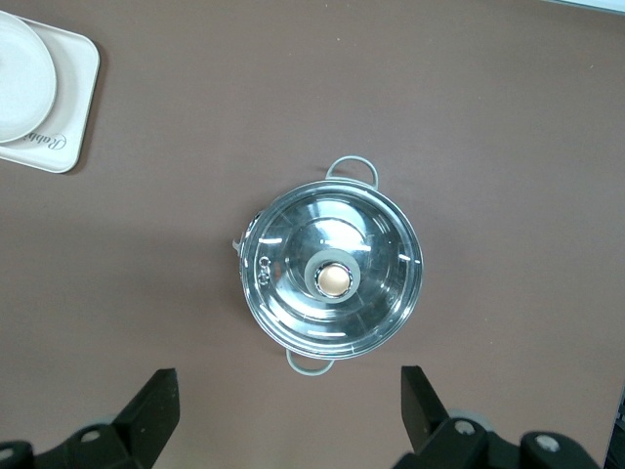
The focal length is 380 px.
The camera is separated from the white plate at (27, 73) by 60 centimeters.
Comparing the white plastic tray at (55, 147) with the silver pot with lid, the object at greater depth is the white plastic tray.
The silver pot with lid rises 19 centimeters from the table.
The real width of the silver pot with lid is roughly 24 centimeters.
